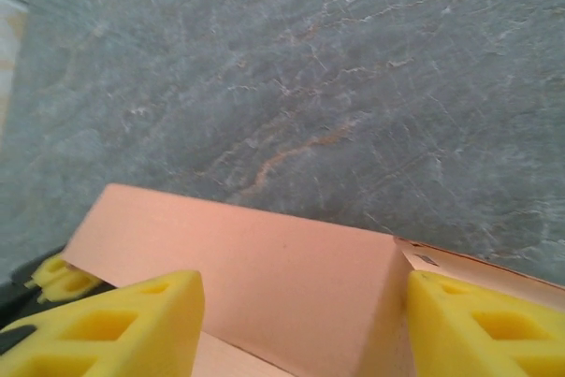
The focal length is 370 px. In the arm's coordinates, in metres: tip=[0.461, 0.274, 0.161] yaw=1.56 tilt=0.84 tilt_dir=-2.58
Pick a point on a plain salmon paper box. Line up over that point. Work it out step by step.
Plain salmon paper box: at (306, 293)
Where the gripper would land: (311, 285)
Gap right in the picture ≈ -0.001 m
Gap up in the picture ≈ -0.002 m
Picture right, in the arm's axes = (cos(yaw), sin(yaw)) = (cos(1.56), sin(1.56)) = (0.011, 1.000)
Picture up, in the arm's axes = (-sin(yaw), cos(yaw)) = (-1.000, 0.011)
Move = gap right * picture right + gap up * picture up = -0.001 * (0.011, 1.000) + (-0.002) * (-1.000, 0.011) = (0.002, -0.001) m
New position = tip + move = (0.461, 0.274) + (0.002, -0.001) = (0.463, 0.273) m
Distance to move = sqrt(0.002^2 + (-0.001)^2) = 0.002 m
Already lined up (within 0.02 m)? 0.002 < 0.02, so yes
